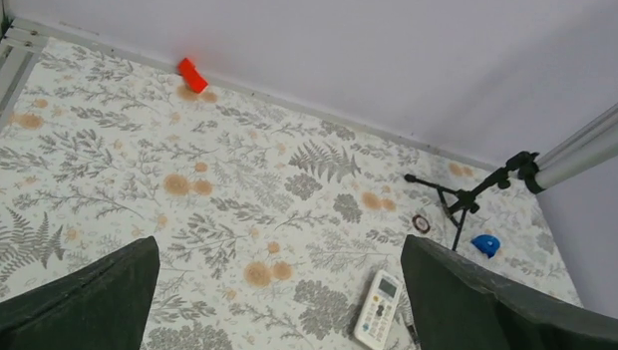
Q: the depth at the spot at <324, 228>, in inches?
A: It's about 28.2 in away.
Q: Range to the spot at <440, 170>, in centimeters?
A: About 96.6 cm from the camera.
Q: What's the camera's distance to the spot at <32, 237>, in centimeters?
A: Looks like 50.4 cm.
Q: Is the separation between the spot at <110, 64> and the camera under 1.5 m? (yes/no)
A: Yes
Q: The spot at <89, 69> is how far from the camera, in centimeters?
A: It's about 69.6 cm away.
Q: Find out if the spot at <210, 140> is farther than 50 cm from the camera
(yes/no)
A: Yes
